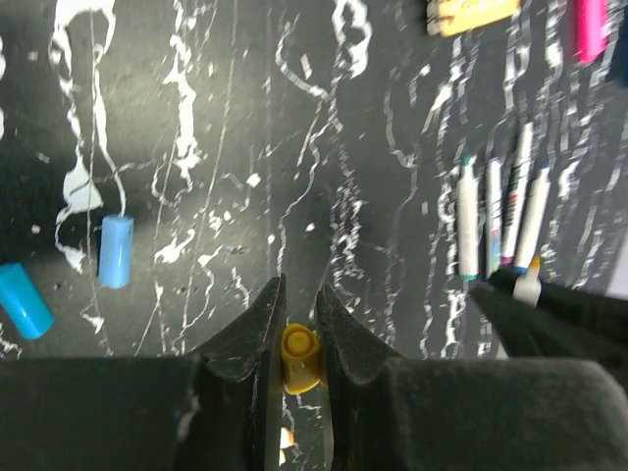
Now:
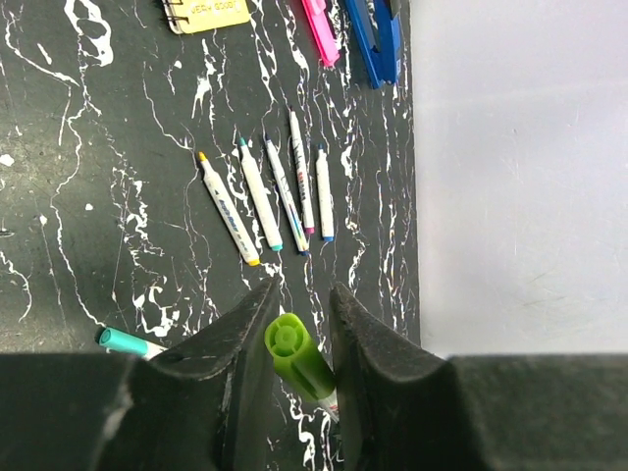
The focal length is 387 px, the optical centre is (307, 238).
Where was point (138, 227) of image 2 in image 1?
[347, 248]
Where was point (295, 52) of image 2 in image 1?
[552, 46]
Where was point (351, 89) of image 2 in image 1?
[602, 89]
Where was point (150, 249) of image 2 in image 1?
[352, 271]
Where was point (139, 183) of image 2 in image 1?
[359, 203]
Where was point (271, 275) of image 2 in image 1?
[452, 302]
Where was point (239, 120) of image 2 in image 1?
[470, 133]
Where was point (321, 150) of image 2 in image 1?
[545, 168]
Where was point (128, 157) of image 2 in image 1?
[355, 176]
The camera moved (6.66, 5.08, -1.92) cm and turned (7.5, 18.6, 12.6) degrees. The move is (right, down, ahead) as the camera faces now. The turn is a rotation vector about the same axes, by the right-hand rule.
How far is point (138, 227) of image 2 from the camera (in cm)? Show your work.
Match in image 1: (347, 248)
Lens distortion: small
Corrected for the turn = (347, 248) rotated by (-7.5, -18.6, -12.6) degrees = (227, 305)
Disparity in x = 227 - 138 = 89 px
Pixels from centre = 227 - 307 = -80 px
Depth = (focal length * move right - pixels from centre * move ahead) / disparity = (387 * 6.66 - (-80) * (-1.92)) / 89 = (2577.42 - 153.6) / 89 = 2423.82 / 89 = 27.2 cm
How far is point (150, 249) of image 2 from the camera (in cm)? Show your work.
Match in image 1: (352, 271)
Lens distortion: small
Corrected for the turn = (352, 271) rotated by (-7.5, -18.6, -12.6) degrees = (238, 327)
Disparity in x = 238 - 150 = 88 px
Pixels from centre = 238 - 307 = -69 px
Depth = (focal length * move right - pixels from centre * move ahead) / disparity = (387 * 6.66 - (-69) * (-1.92)) / 88 = (2577.42 - 132.48) / 88 = 2444.94 / 88 = 27.8 cm
